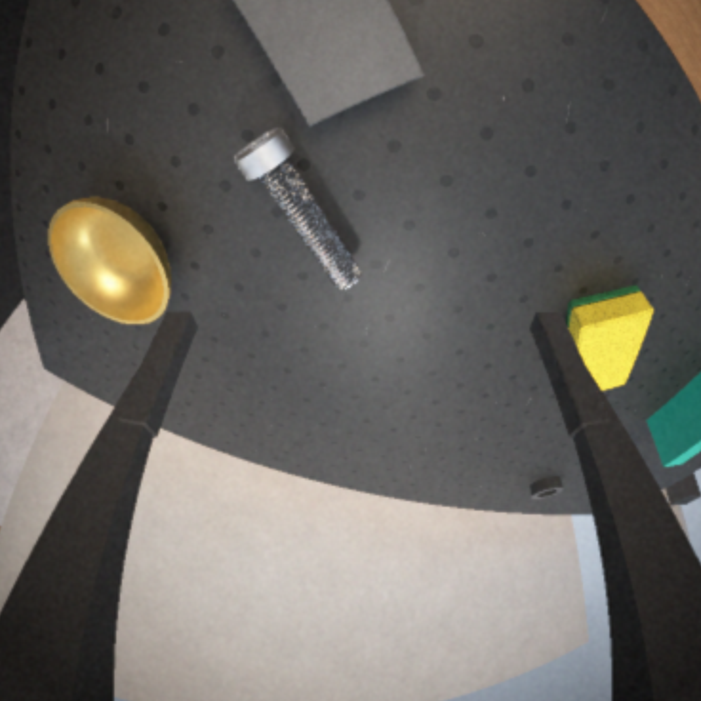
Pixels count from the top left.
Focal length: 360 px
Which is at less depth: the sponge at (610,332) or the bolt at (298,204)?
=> the bolt
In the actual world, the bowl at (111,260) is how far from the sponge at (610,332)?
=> 32.1 centimetres
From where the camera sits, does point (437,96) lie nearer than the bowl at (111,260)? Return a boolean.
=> true
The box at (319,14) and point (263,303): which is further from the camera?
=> point (263,303)
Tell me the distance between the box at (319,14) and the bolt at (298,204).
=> 8.1 centimetres
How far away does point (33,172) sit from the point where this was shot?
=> 14.7 centimetres
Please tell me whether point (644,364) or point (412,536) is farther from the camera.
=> point (412,536)
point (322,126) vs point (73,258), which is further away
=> point (73,258)
